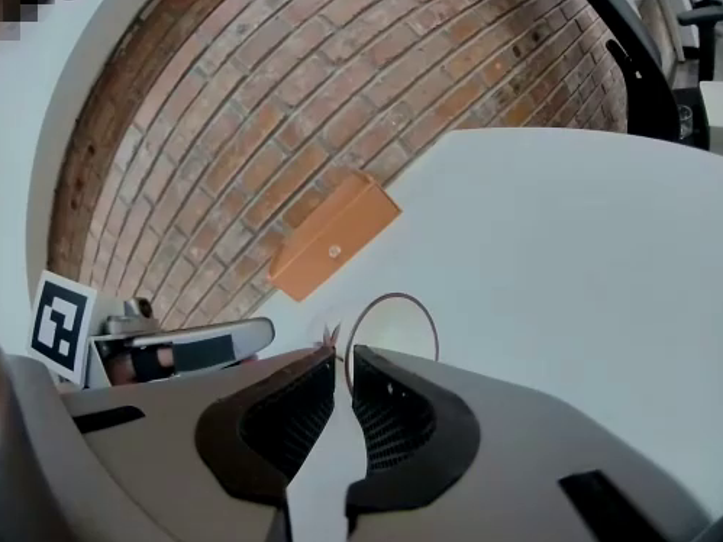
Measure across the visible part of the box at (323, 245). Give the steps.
Actual size ≈ 23.6 cm
Endpoints: (280, 288), (380, 189)
Size in pixels = √((380 − 280)² + (288 − 189)²) = 141 px
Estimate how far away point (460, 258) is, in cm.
19.5
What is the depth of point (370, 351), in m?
0.10
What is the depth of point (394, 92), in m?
0.38
